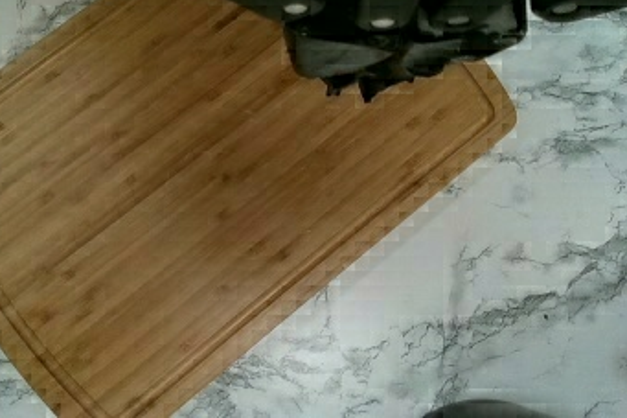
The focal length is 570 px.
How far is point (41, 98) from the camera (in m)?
0.45
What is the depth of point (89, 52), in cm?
46.0
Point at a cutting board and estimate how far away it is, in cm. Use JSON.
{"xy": [205, 216], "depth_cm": 42.7}
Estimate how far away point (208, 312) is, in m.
0.41
